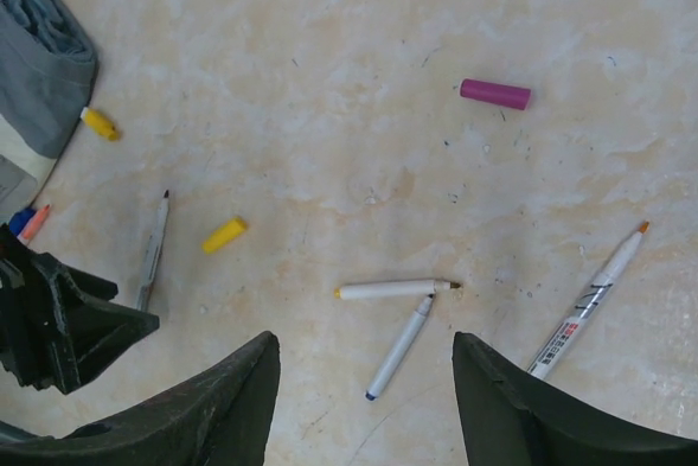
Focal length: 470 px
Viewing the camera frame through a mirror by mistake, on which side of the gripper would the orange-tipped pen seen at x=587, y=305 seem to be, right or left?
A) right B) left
B
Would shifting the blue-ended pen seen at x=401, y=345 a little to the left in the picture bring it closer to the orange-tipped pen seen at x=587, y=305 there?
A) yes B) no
B
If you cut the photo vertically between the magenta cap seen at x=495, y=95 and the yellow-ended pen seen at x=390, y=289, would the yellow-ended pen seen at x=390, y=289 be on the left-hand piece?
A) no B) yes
B
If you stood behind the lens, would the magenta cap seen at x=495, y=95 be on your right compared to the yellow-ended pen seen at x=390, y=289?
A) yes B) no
A
